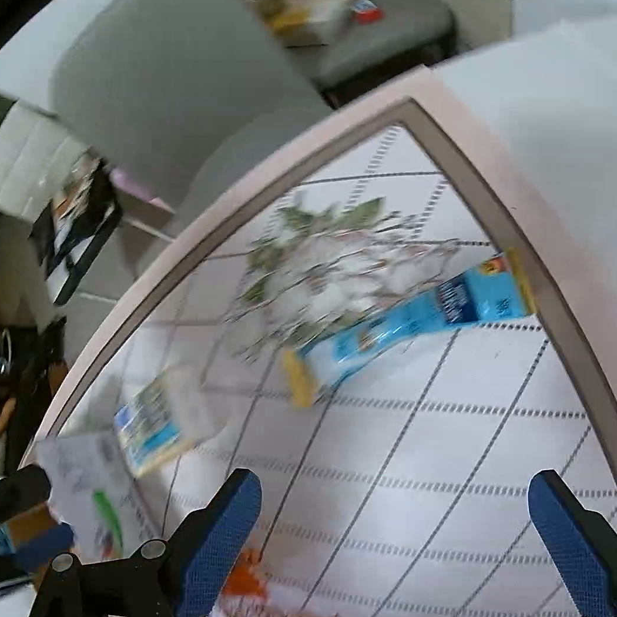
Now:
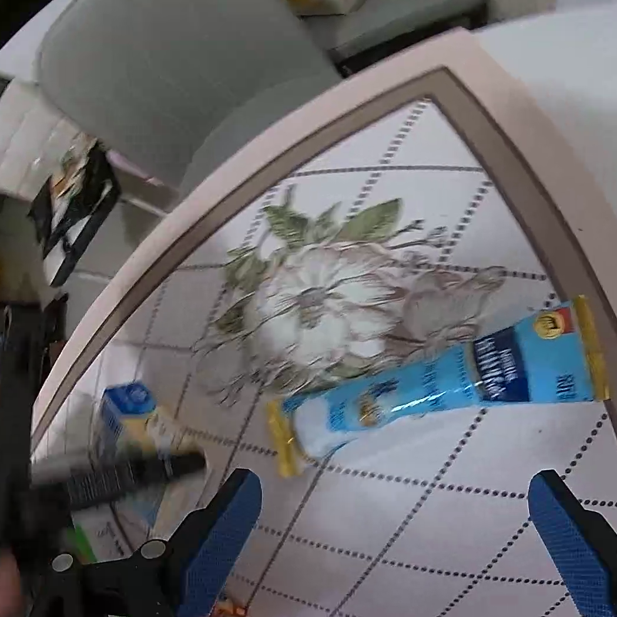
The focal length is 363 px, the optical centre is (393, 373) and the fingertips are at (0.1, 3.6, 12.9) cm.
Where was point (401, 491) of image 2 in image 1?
[394, 413]
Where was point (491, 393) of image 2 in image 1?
[452, 317]
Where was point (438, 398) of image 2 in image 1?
[414, 321]
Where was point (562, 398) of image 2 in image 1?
[502, 315]
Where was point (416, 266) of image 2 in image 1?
[395, 243]
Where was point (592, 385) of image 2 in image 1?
[523, 303]
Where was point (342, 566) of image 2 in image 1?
[346, 495]
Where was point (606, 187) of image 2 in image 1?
[533, 176]
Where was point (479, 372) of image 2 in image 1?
[441, 302]
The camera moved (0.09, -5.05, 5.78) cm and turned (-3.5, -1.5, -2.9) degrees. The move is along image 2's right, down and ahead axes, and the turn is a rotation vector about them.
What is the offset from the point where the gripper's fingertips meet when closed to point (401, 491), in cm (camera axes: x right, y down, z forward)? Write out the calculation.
In image 1: (394, 413)
Lens distortion: small
Without the rotation = (394, 413) rotated by (3.5, 1.5, 2.9) degrees = (402, 391)
Shift in y = 391 - 491 = -100 px
Pixels from centre = 391 - 373 = 18 px
Depth = (focal length * move down - pixels from centre * move ahead) / shift = (363 * (-5.05) - 18 * 5.78) / (-100) = (-1833.15 - 104.04) / (-100) = -1937.19 / (-100) = 19.4 cm
Right of the camera ~ 0.5 cm
Down from the camera ~ 6.5 cm
From the fingertips = (right, down, depth) - fingertips = (0.5, 6.5, 19.4) - (0.1, 3.6, 12.9) = (0.4, 2.9, 6.5) cm
Is that point where the fingertips would close? no
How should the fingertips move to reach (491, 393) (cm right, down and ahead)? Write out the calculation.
In image 1: (452, 317)
Lens distortion: small
Without the rotation = (452, 317) rotated by (3.5, 1.5, 2.9) degrees = (466, 297)
Shift in y = 297 - 393 = -96 px
Pixels from centre = 297 - 373 = -76 px
Depth = (focal length * move down - pixels from centre * move ahead) / shift = (363 * (-5.05) - (-76) * 5.78) / (-96) = (-1833.15 - (-439.28)) / (-96) = -1393.87 / (-96) = 14.5 cm
Right of the camera = (x - centre x) * depth / focal length = (491 - 393) * 14.5 / 363 = 3.9 cm
Down from the camera = (y - centre y) * depth / focal length = (393 - 373) * 14.5 / 363 = 0.8 cm
From the fingertips = (right, down, depth) - fingertips = (3.9, 0.8, 14.5) - (0.1, 3.6, 12.9) = (3.8, -2.8, 1.6) cm
Is that point where the fingertips would close? no
